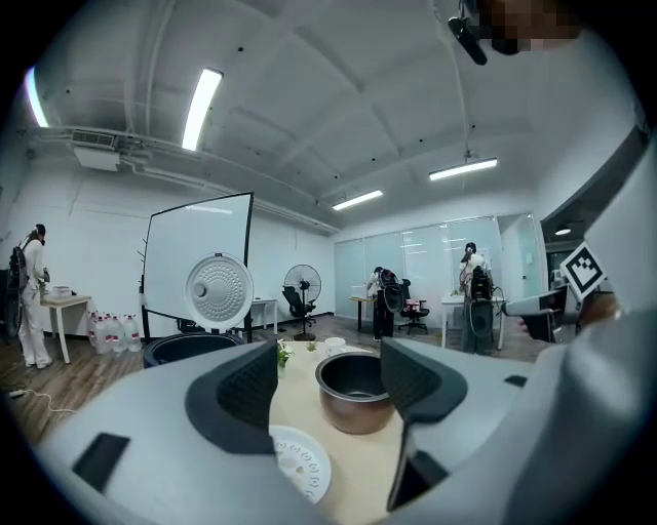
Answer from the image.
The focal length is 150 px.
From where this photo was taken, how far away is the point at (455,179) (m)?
2.811m
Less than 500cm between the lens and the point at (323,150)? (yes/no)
yes
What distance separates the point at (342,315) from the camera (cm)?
460.8cm
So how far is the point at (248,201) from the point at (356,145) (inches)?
111.3in
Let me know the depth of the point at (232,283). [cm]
47.4cm
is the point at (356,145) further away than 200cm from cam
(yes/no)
yes
